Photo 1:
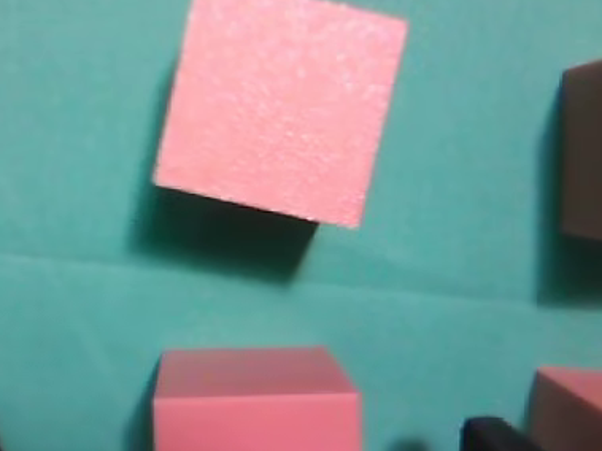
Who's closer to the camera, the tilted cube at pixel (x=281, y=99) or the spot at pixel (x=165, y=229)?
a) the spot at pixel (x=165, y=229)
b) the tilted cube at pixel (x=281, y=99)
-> b
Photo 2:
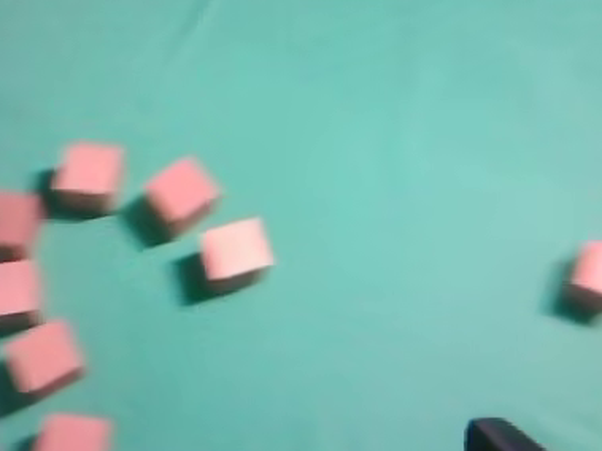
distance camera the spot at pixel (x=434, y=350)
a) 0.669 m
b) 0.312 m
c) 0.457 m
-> c
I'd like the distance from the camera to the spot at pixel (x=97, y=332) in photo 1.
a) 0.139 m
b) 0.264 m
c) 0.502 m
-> a
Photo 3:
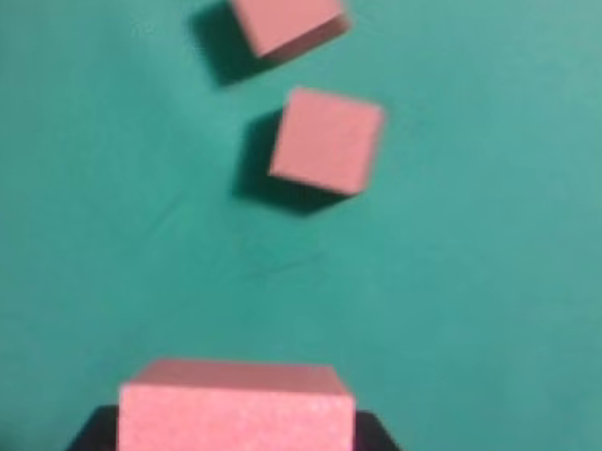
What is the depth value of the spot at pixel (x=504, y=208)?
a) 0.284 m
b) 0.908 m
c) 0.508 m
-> a
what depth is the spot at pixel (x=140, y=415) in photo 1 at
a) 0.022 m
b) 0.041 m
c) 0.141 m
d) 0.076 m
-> c
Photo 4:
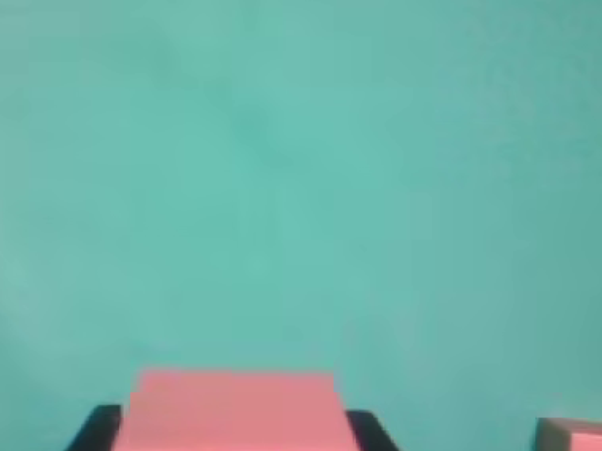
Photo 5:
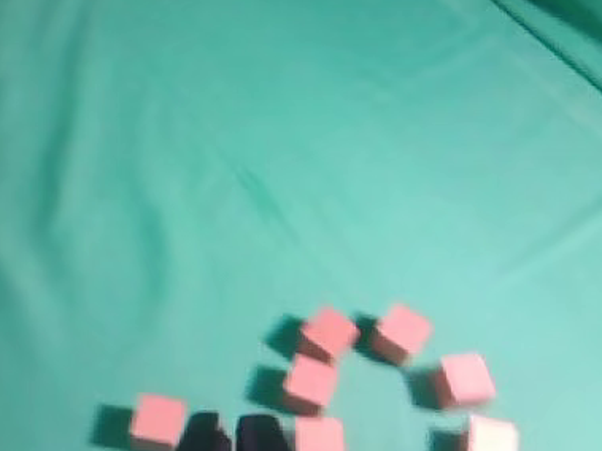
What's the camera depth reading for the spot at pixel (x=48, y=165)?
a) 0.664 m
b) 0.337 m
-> a
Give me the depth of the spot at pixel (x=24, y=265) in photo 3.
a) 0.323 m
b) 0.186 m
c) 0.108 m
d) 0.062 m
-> a
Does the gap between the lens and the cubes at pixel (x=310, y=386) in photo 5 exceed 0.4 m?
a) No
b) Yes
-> b
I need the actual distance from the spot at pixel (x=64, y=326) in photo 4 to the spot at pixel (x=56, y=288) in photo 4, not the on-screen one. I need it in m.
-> 0.014 m
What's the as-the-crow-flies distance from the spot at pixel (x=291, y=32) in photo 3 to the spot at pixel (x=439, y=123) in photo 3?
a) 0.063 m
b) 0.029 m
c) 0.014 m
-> a
